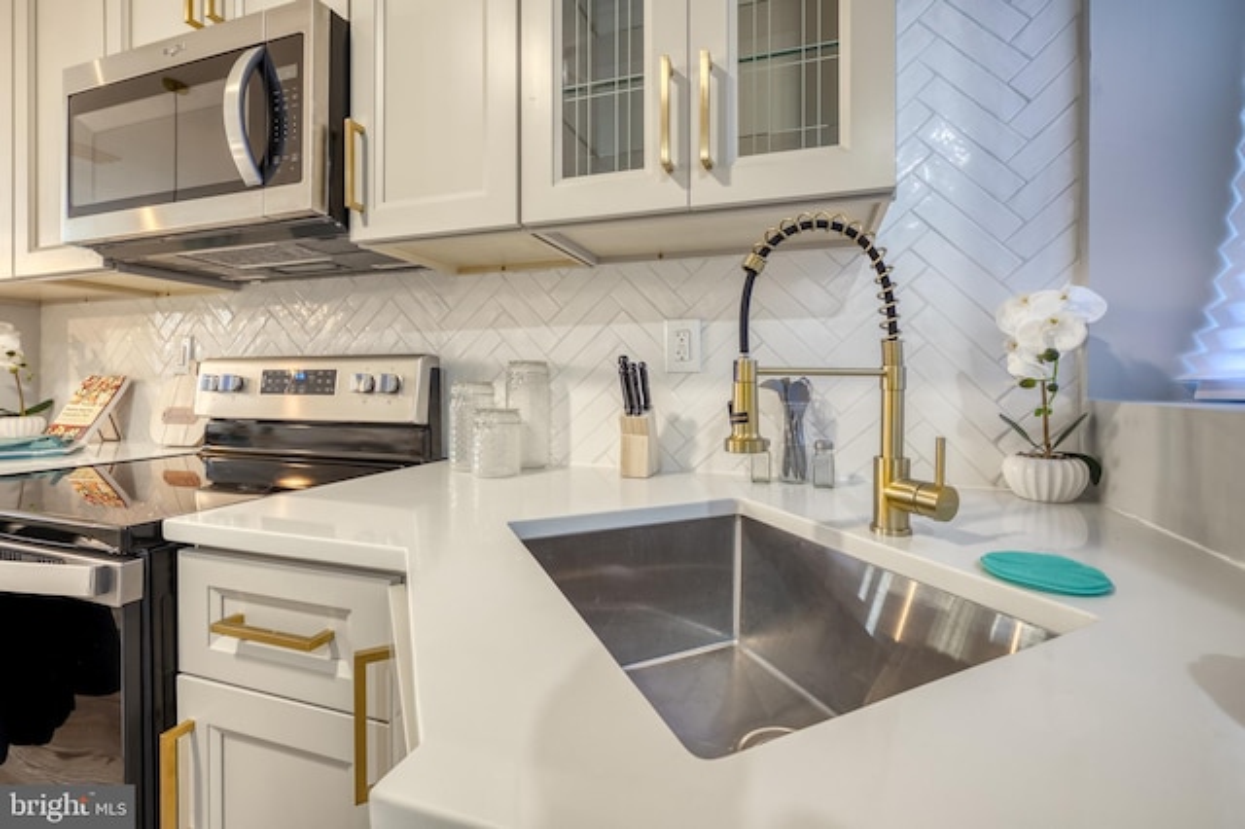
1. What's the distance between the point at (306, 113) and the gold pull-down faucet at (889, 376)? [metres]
1.051 m
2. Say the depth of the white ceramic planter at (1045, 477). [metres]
1.000 m
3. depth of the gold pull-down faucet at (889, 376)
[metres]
0.815 m
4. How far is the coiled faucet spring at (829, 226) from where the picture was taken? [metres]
0.793 m
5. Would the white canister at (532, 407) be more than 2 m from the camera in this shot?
no
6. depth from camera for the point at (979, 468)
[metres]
1.139 m
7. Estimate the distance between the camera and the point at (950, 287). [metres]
1.146 m
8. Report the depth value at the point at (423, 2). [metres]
1.128 m
